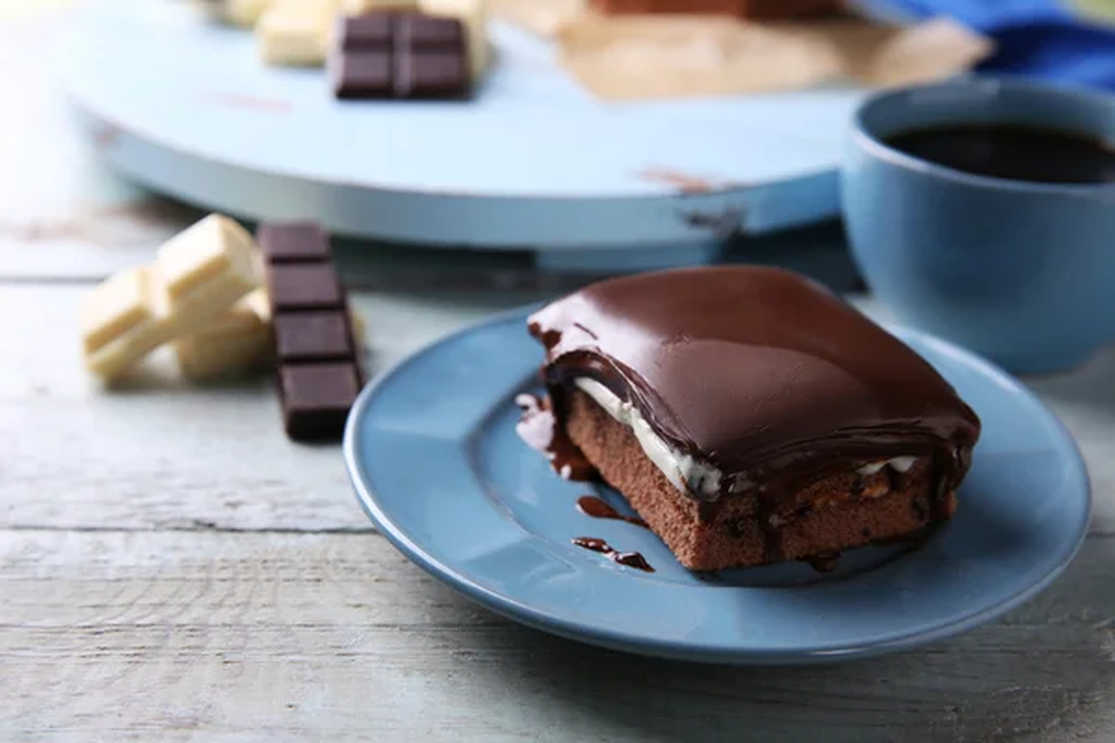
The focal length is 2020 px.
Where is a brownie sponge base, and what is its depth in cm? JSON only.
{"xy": [744, 517], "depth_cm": 45.2}
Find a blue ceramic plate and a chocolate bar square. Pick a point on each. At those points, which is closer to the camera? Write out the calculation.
Blue ceramic plate: pixel (679, 612), depth ≈ 42.6 cm
Chocolate bar square: pixel (400, 58), depth ≈ 70.2 cm
Comparison: 42.6 < 70.2
Closer: blue ceramic plate
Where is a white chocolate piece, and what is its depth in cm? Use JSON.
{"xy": [168, 294], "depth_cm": 53.8}
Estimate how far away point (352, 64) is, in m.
0.69
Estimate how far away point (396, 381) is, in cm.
50.6
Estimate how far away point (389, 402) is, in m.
0.50
